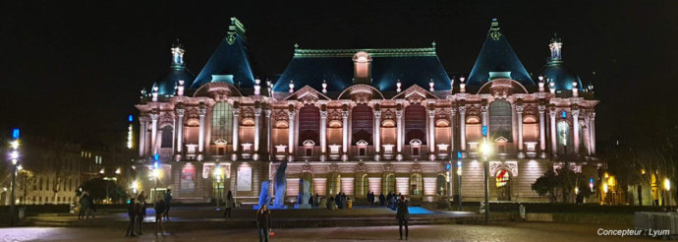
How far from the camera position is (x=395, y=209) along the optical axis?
51.1m

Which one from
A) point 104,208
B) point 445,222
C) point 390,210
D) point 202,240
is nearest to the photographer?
point 202,240

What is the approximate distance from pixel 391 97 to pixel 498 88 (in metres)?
11.5

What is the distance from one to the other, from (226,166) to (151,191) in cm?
855

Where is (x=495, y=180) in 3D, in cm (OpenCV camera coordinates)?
(1650, 626, 7681)

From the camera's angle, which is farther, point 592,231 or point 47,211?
point 47,211

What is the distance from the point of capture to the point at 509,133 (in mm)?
77625

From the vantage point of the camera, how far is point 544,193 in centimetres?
6988

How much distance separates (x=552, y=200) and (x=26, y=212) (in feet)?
150

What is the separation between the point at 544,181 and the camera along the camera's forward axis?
69188 mm

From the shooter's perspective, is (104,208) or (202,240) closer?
(202,240)

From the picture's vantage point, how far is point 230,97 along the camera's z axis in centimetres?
7856

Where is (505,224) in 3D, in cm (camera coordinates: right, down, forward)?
(930, 579, 4075)

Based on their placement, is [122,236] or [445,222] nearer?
[122,236]

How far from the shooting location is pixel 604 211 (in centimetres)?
4525

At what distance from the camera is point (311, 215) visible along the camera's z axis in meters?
44.7

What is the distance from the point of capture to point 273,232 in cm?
3356

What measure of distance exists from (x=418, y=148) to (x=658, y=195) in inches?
978

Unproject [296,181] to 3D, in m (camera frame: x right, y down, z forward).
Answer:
(-4.64, 6.56, 79.25)

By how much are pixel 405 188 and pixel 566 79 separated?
70.1ft

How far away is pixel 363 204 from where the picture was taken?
71.1 meters

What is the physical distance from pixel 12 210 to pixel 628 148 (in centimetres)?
5970

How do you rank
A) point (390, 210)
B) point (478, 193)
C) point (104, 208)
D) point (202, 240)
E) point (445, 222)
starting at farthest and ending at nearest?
point (478, 193), point (104, 208), point (390, 210), point (445, 222), point (202, 240)
